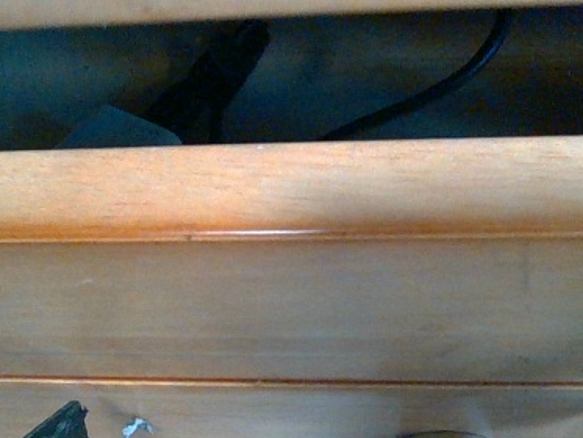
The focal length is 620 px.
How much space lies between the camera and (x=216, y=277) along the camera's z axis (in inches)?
2.78

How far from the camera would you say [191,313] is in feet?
0.254

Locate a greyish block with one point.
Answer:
[113,127]

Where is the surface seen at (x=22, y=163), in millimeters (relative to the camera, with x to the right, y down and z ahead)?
(-31, -6, 71)

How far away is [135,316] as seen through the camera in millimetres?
80

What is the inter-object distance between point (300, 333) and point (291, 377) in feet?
0.051

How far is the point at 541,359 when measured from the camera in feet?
0.285

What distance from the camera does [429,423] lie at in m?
0.106

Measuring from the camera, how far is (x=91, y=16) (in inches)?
2.95

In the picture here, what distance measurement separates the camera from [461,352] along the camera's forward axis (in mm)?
85

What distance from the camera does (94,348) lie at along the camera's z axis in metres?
0.087

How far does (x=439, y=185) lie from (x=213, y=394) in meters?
0.054

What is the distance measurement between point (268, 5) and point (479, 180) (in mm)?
31

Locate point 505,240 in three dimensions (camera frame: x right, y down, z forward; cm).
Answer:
(2.2, 0.2, 6.4)

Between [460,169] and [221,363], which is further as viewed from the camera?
[221,363]

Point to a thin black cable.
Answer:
(449, 82)

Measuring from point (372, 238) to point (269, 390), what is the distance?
0.042m
